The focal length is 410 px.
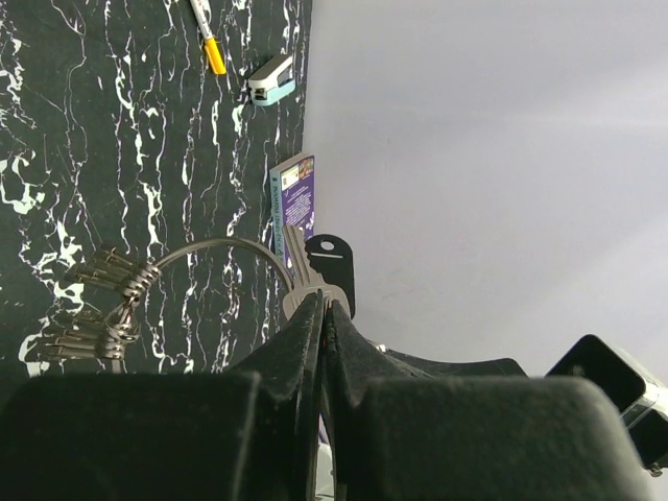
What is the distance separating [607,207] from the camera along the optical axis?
653 millimetres

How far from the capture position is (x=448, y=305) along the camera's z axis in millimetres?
769

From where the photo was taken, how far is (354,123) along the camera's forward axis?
2.496 ft

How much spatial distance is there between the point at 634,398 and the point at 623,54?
0.638 meters

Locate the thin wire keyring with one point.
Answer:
[214, 244]

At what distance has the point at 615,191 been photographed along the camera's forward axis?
64.5 centimetres

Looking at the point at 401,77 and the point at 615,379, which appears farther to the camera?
the point at 401,77

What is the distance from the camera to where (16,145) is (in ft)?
0.911

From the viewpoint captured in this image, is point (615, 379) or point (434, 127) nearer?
point (615, 379)

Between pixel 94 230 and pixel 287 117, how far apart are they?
41.8 centimetres

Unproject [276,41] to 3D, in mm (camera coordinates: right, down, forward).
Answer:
(-76, -317, 608)

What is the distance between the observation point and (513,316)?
73.5 centimetres

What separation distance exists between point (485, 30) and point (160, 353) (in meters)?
0.690

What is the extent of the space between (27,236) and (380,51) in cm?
63.6

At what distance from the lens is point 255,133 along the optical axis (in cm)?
59.1

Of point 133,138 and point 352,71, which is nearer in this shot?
point 133,138

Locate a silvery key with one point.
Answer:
(296,257)

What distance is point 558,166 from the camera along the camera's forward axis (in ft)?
2.184

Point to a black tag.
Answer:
(331, 269)

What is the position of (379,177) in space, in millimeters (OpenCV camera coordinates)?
(98, -141, 765)
